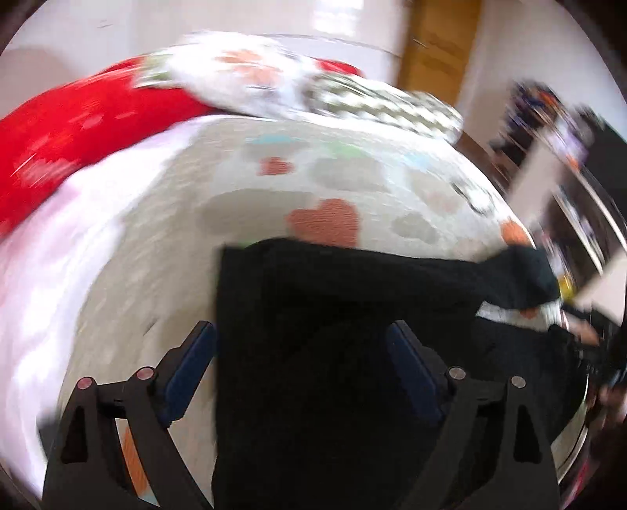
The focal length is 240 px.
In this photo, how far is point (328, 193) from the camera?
329mm

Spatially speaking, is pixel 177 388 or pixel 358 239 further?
pixel 358 239

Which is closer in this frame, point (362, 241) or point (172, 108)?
point (362, 241)

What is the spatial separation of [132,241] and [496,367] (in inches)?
17.29

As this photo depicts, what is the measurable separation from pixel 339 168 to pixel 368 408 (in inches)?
13.10

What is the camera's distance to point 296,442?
12.9 cm

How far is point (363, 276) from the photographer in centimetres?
21.0

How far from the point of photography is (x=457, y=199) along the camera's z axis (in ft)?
1.170

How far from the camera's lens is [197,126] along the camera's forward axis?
1.521ft

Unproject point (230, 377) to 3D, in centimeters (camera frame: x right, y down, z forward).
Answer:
(-5.4, 9.2, 16.4)

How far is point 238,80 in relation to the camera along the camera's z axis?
0.413 m

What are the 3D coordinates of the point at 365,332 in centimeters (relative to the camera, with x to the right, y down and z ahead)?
(5.2, 6.1, 18.6)

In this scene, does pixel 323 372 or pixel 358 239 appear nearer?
pixel 323 372

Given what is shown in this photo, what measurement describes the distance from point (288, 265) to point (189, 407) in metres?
0.152

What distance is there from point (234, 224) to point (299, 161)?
0.161m

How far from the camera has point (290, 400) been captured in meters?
0.151

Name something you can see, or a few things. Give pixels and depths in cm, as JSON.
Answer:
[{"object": "pants", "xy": [325, 314], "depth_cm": 19.7}]

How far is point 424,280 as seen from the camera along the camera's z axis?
0.690 feet
